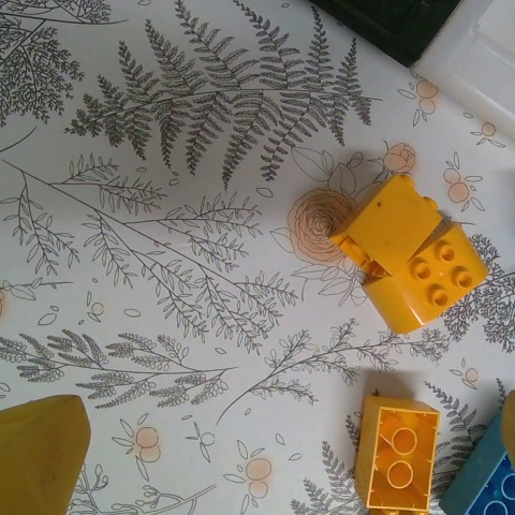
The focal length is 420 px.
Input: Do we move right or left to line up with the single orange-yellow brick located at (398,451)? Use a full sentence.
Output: Horizontally, the single orange-yellow brick located at (398,451) is offset from the gripper to the right.
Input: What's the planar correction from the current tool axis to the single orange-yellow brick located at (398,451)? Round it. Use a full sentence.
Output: The in-plane displacement from the gripper axis to the single orange-yellow brick located at (398,451) amounts to 0.05 m to the right and 0.10 m down.
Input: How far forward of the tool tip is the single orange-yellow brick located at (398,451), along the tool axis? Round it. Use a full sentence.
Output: The approach-axis offset between the TCP and the single orange-yellow brick located at (398,451) is 0.07 m.
